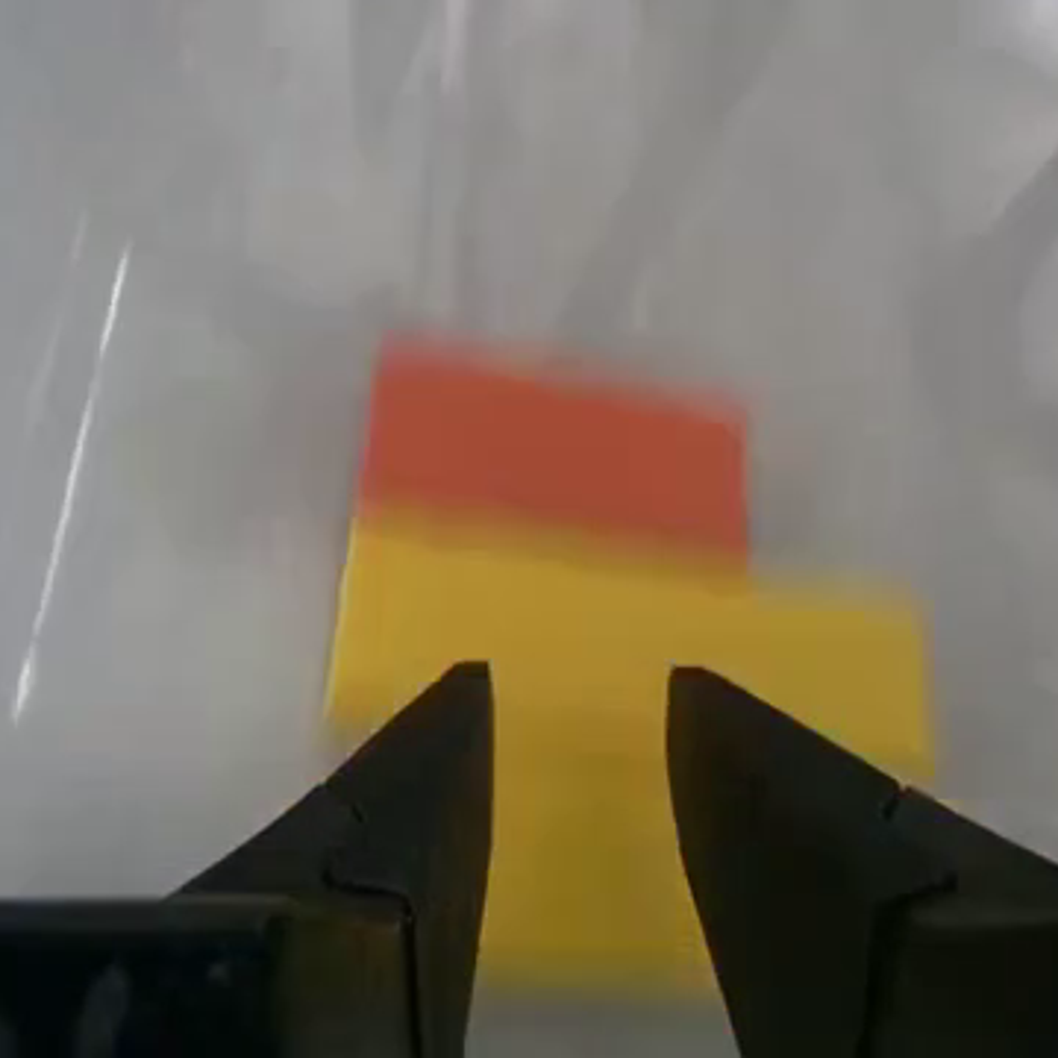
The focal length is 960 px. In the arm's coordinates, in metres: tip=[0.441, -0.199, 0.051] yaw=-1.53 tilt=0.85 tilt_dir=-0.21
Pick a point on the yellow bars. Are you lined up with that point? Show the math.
Yellow bars: pixel (606, 677)
Spot straight below the gripper: (502, 769)
Error right in the image ≈ 0.017 m
Error up in the image ≈ 0.015 m
Image right, in the arm's axes = (cos(yaw), sin(yaw)) = (cos(-1.53), sin(-1.53)) = (0.041, -0.999)
Image up, in the arm's axes = (-sin(yaw), cos(yaw)) = (0.999, 0.041)
Move = error right × image right + error up × image up = 0.017 × (0.041, -0.999) + 0.015 × (0.999, 0.041) = (0.016, -0.016) m
Target = tip + move = (0.441, -0.199) + (0.016, -0.016) = (0.457, -0.215) m
Distance to move = √(0.016² + (-0.016)²) = 0.023 m
Lined up (within 0.02 m)? 0.023 ≥ 0.02, so no
